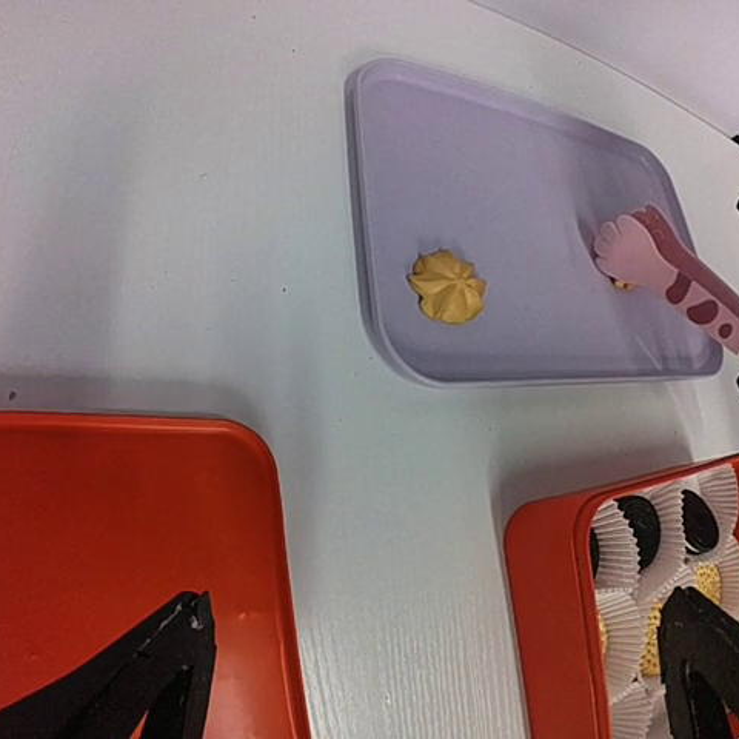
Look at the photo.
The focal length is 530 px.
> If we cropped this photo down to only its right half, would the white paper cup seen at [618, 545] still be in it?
yes
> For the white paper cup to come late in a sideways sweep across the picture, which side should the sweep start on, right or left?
left
